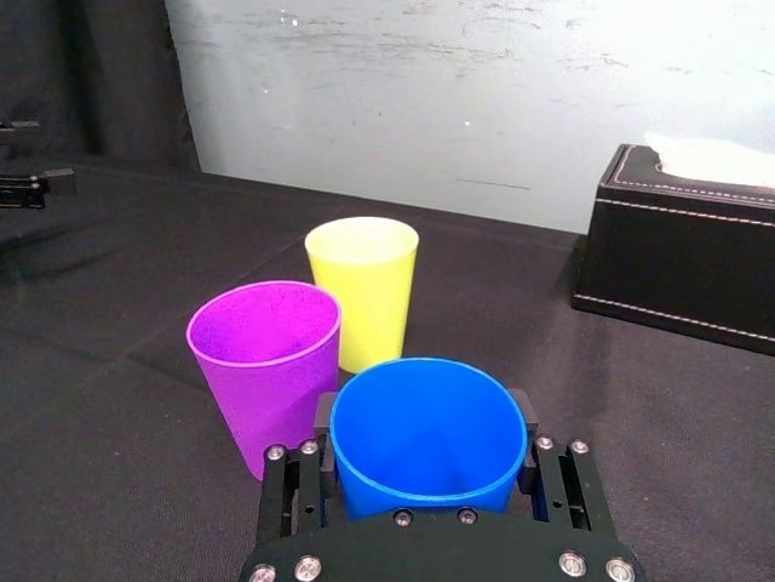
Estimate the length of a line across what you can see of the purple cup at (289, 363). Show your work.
Actual size ≈ 5.8 cm
Endpoints: (214, 399), (336, 341)
Size in pixels = sqrt((336 - 214)^2 + (399 - 341)^2) = 135 px
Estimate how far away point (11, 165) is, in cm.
70.9
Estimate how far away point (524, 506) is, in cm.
21.6
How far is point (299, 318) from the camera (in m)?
0.236
